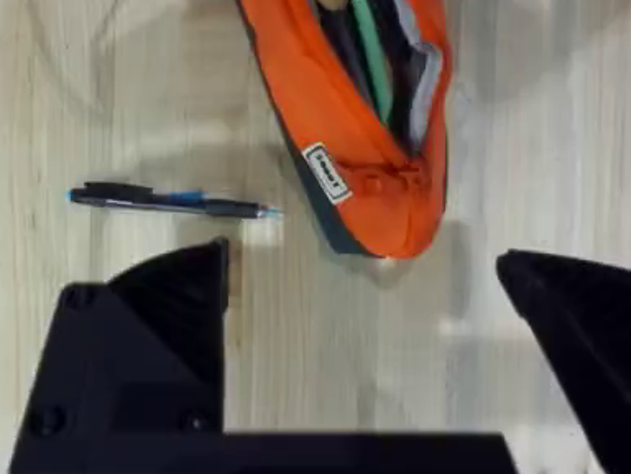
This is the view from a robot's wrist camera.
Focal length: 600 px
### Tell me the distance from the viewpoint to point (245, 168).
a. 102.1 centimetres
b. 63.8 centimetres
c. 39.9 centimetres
c.

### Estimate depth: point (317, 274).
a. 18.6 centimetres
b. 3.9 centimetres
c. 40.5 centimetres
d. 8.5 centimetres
c.

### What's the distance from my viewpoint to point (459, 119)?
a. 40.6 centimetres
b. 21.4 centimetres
a.

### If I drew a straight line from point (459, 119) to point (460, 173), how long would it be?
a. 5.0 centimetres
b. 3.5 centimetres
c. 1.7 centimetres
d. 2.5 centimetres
b.

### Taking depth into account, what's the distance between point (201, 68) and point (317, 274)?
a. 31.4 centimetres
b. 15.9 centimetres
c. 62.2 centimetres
b.

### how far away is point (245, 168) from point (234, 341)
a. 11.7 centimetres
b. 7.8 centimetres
a.

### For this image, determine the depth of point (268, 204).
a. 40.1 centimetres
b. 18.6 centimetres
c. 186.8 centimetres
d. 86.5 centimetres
a.

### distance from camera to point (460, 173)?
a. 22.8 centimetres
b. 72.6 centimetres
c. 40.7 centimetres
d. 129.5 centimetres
c.

